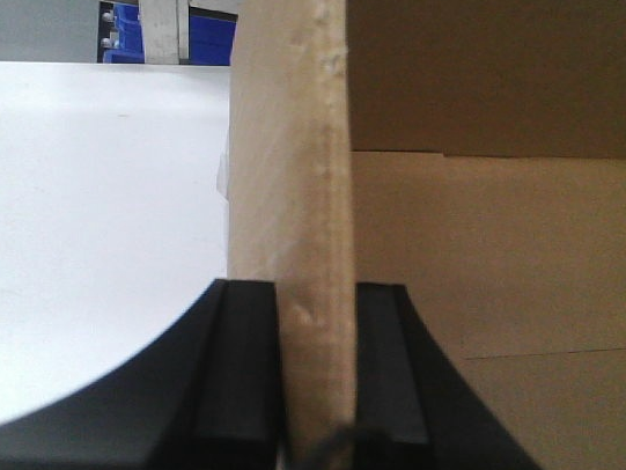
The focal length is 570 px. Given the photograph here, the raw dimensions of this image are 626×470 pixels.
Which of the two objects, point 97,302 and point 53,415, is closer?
point 53,415

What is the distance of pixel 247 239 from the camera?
0.533ft

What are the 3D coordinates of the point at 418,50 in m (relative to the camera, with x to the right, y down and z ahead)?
(0.047, -0.082, 0.251)

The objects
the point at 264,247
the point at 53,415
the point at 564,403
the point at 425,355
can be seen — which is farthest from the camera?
the point at 564,403

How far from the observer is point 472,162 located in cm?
37.8

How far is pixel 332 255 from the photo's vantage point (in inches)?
3.33

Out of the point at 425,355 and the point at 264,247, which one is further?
the point at 264,247

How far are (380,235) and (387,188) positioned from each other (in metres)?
0.033

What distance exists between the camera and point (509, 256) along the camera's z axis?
1.246 feet

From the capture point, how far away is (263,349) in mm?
91

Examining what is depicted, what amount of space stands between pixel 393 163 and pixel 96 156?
1.091 ft

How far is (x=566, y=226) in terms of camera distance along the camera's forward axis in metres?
0.392

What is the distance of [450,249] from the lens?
0.372 m

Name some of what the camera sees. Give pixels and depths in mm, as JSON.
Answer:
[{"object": "white table", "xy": [70, 234], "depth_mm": 522}]

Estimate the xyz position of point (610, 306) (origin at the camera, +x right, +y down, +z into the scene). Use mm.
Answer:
(194, 46, 386)

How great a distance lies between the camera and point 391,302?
9.9 centimetres

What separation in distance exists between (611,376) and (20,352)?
0.434 meters

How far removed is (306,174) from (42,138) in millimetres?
549
